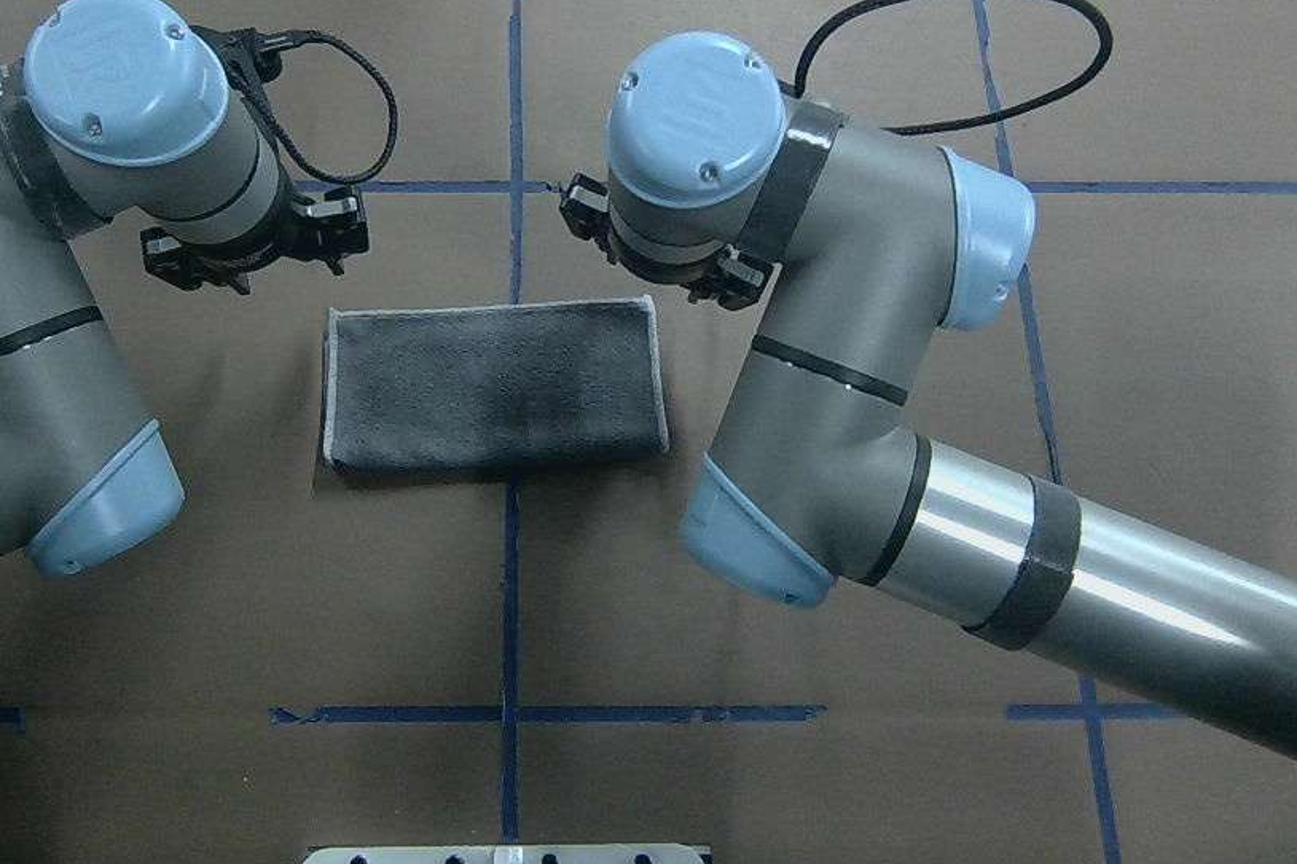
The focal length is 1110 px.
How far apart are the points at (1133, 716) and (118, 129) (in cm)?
74.0
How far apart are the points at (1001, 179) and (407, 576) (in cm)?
48.4
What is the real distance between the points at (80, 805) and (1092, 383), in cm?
77.6
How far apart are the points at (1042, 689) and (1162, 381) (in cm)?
25.7
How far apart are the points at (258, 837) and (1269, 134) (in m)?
0.953
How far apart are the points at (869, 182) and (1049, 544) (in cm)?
17.4
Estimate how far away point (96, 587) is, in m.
0.785
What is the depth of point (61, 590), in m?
0.784
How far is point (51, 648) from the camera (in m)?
0.767
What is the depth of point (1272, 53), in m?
0.944
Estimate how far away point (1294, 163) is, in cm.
90.5
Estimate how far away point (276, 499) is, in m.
0.807
